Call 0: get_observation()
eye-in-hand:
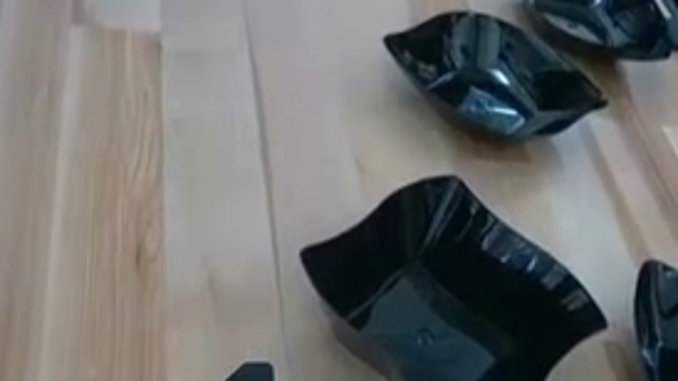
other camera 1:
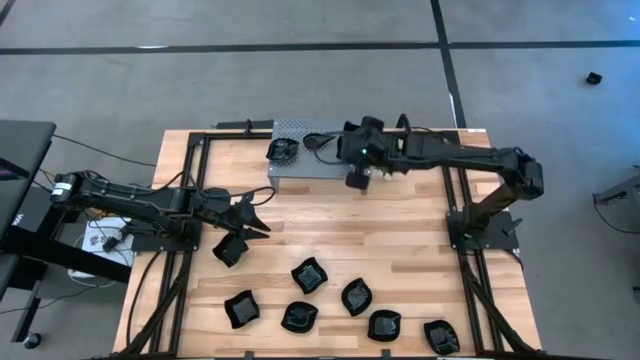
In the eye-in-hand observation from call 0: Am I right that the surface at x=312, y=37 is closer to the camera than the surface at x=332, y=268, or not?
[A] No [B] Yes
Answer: A
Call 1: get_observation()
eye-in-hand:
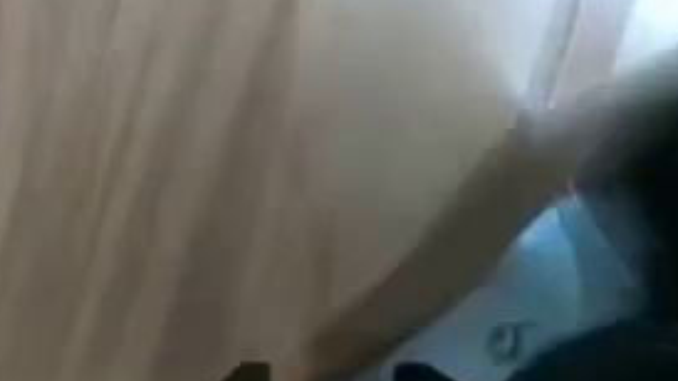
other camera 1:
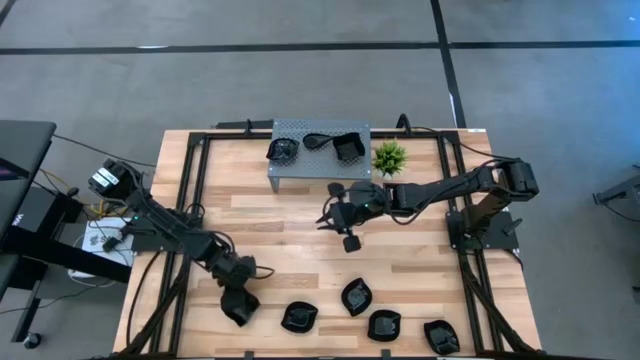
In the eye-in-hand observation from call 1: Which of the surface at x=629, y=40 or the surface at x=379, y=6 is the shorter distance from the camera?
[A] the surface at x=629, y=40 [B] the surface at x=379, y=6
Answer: B
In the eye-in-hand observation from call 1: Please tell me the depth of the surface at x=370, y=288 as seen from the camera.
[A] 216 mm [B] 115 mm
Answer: B
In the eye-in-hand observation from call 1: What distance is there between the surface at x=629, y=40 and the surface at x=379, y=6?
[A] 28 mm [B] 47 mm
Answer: B
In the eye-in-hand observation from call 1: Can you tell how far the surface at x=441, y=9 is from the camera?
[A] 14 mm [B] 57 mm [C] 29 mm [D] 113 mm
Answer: D
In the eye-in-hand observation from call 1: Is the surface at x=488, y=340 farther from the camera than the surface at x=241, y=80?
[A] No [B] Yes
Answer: B
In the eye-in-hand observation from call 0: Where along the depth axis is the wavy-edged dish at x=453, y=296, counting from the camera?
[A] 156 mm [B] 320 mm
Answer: B
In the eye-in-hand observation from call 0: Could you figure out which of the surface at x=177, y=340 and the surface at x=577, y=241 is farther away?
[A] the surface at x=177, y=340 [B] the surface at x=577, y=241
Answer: B
